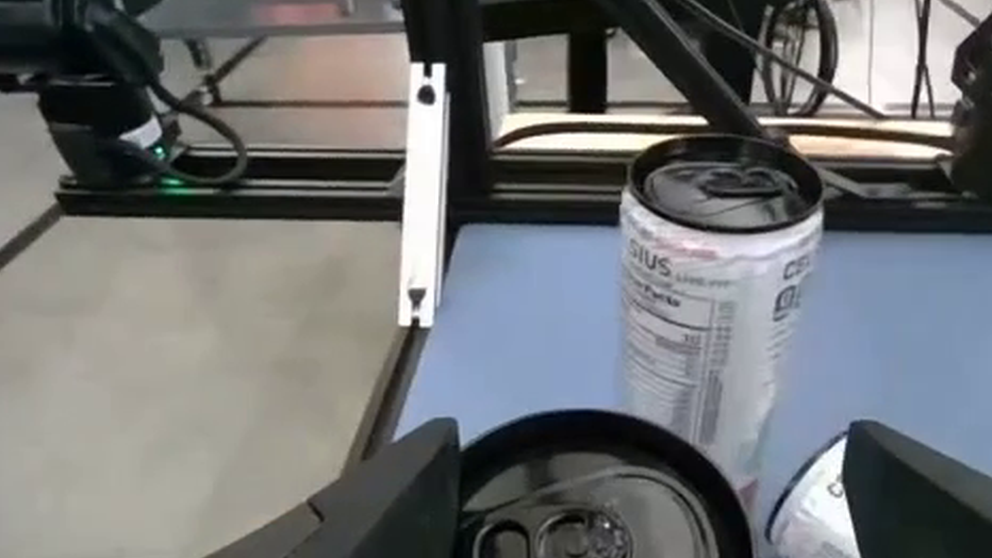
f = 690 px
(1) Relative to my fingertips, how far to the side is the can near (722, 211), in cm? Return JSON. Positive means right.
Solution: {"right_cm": 2.2}
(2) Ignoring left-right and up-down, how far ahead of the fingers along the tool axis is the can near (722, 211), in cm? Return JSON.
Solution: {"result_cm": 8.4}
